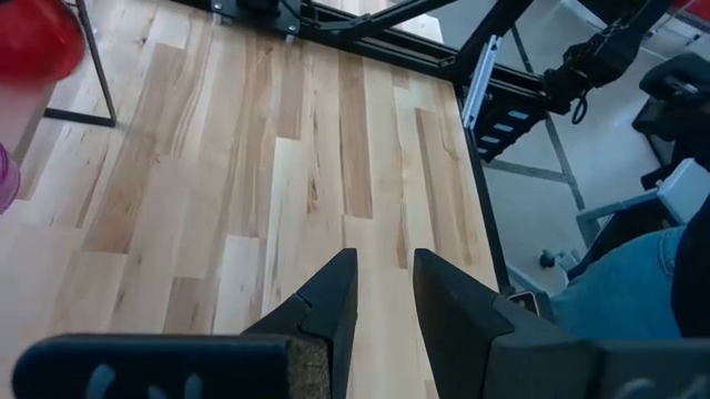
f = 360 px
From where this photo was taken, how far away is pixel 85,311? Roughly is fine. 313 mm
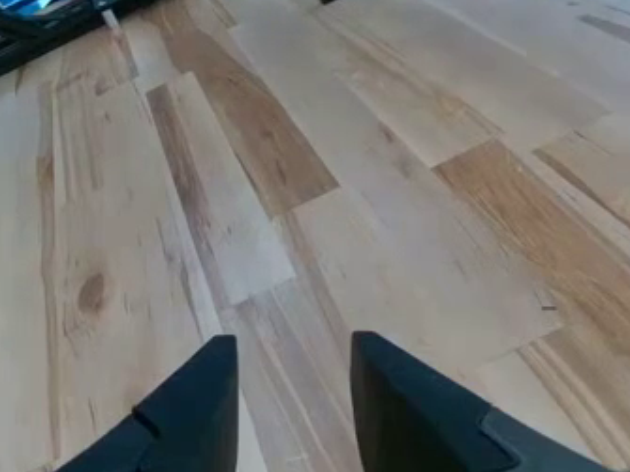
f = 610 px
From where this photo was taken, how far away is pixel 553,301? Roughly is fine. 254 mm
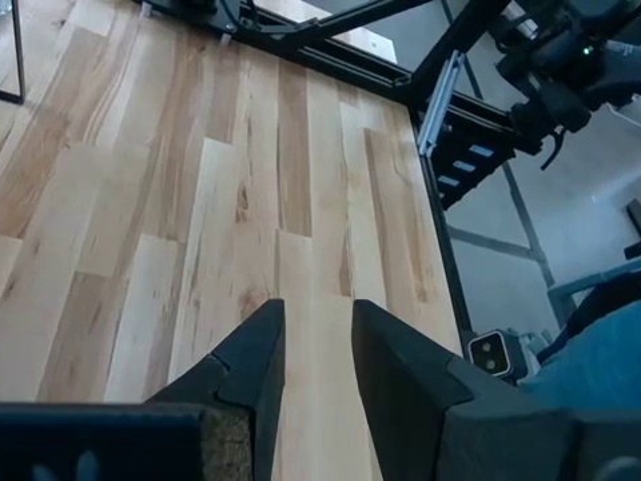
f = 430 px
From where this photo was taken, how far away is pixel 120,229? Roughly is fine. 378 mm
